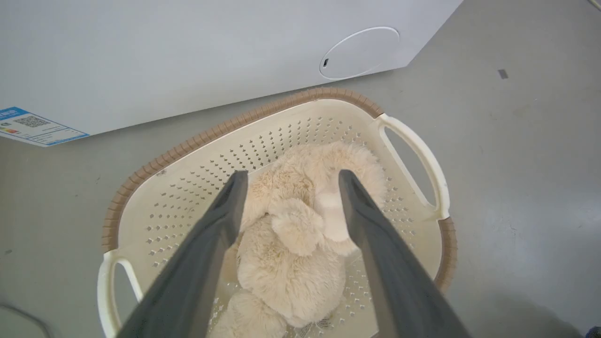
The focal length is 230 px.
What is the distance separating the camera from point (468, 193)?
15.09 inches

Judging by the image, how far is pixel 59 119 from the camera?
298 millimetres

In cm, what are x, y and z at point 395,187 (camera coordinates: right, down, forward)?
(10.9, 2.7, 25.8)

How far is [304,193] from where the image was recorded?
24.6 cm

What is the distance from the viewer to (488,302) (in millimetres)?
341

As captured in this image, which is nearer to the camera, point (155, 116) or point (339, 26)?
point (339, 26)

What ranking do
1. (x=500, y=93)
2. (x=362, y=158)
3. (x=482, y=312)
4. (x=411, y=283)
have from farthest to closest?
(x=500, y=93), (x=482, y=312), (x=362, y=158), (x=411, y=283)

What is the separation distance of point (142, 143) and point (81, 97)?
12.1cm

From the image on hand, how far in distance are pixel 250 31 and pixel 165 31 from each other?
0.079 meters

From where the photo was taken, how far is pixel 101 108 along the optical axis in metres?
0.298

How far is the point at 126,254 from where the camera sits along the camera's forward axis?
0.211 meters

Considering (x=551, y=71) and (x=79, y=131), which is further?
(x=551, y=71)

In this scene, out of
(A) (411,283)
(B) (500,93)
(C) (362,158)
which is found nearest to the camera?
(A) (411,283)

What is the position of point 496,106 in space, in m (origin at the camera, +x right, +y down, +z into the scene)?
(0.380, -0.108, 0.425)

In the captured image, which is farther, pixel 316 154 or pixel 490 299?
pixel 490 299

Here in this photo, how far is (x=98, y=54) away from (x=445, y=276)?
0.385m

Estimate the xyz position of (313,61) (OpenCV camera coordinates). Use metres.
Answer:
(0.021, -0.136, 0.305)

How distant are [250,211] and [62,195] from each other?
0.338 metres

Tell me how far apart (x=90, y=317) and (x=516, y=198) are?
0.712 m

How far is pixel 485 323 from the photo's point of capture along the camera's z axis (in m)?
0.333

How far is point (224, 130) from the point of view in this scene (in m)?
0.235

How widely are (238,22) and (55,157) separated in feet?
1.350

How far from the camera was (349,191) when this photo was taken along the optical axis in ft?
0.304
